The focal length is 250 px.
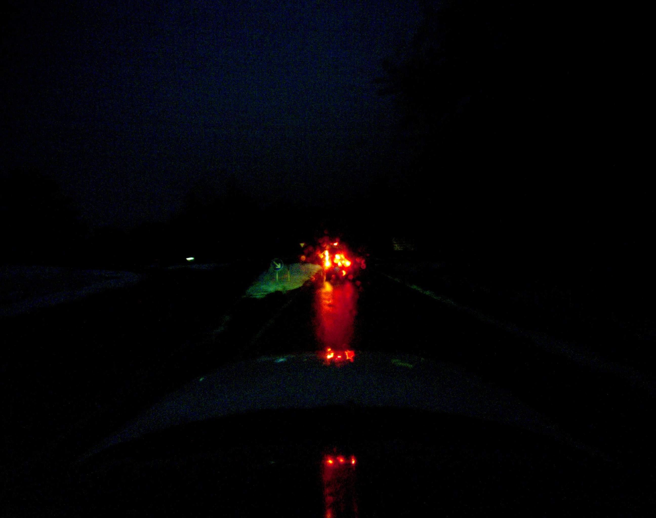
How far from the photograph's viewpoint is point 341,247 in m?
28.4

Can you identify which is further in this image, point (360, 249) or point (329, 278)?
point (360, 249)

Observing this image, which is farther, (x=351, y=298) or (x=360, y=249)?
(x=360, y=249)

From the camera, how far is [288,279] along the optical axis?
12919mm

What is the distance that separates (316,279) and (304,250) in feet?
59.2

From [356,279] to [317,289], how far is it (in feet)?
17.4

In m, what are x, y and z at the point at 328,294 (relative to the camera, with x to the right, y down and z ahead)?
(-0.18, 1.46, 9.77)

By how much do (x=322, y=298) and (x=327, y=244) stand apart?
1978 cm

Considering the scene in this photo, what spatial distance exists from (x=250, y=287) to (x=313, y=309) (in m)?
5.51

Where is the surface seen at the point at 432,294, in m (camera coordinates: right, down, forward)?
(3.76, 1.39, 9.26)

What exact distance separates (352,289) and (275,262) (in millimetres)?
3966

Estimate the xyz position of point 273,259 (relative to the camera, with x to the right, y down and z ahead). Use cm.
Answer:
(-285, 9, 1193)

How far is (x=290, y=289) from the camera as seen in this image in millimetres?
11413

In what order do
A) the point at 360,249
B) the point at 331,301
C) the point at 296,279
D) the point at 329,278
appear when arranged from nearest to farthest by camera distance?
the point at 331,301
the point at 296,279
the point at 329,278
the point at 360,249

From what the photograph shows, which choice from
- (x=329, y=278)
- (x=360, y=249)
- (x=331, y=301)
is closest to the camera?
(x=331, y=301)

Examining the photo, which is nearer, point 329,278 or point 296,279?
point 296,279

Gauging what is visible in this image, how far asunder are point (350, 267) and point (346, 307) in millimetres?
8767

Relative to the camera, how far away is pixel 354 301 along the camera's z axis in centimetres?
817

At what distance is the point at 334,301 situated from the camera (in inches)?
317

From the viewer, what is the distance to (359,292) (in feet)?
32.9

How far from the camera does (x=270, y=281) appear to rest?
39.7 feet

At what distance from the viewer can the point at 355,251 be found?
7016 cm

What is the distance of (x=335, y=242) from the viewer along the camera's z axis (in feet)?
92.7
